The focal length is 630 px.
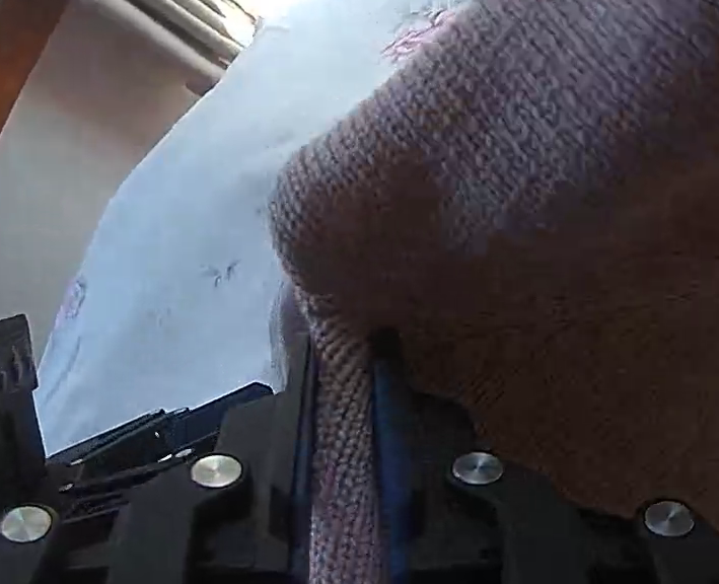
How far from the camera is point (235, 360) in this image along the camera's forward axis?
1.542 ft

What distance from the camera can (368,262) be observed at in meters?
0.111

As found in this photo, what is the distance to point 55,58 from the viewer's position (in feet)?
3.514

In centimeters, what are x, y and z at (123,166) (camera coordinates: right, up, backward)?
(-50.1, 25.5, -123.5)

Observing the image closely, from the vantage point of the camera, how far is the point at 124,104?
1.195 metres

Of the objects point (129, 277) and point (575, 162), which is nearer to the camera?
point (575, 162)

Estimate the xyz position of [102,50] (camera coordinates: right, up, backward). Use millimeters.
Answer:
(-528, 480, -1126)

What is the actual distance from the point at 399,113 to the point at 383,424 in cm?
5.2

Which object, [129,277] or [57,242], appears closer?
[129,277]

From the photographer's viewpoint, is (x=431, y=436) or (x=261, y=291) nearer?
(x=431, y=436)

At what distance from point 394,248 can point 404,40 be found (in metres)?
0.554

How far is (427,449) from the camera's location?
3.61 inches

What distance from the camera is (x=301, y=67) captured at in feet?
2.193

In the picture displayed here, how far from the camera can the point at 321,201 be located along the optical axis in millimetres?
110

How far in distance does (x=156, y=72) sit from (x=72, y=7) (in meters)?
0.235

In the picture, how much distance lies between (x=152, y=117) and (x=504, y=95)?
1.283 metres

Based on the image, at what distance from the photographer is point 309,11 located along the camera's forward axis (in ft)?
2.436

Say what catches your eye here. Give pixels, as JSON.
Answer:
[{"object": "lifted sweater", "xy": [698, 129]}]
